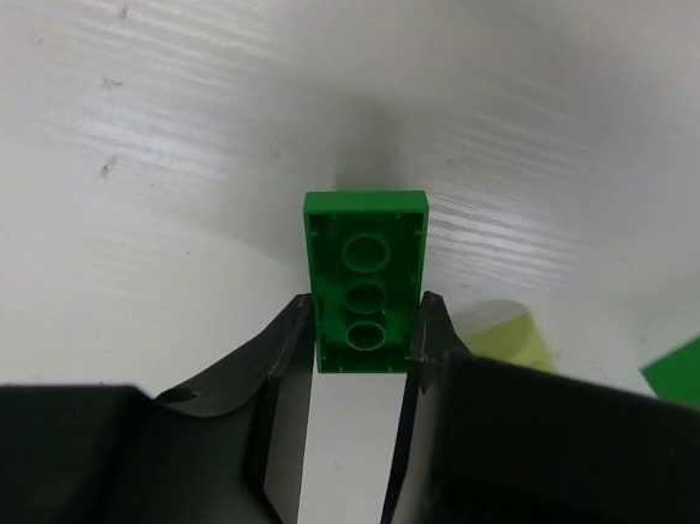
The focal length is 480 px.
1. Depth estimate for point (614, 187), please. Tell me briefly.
Point (614, 187) appears at a camera distance of 14.5 centimetres.
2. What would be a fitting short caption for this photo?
Gripper holding a toy brick
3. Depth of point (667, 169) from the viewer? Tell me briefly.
The depth of point (667, 169) is 14.2 centimetres.
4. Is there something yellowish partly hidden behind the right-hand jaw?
Yes, there is
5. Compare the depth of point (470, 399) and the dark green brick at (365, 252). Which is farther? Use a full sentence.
Of point (470, 399) and the dark green brick at (365, 252), the one farther from the camera is the dark green brick at (365, 252).
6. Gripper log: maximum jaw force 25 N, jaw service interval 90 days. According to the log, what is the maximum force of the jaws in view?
25 N
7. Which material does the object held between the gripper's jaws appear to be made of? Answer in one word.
Plastic
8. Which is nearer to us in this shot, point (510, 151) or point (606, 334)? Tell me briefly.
Depth-wise, of point (510, 151) and point (606, 334), the nearer is point (510, 151).
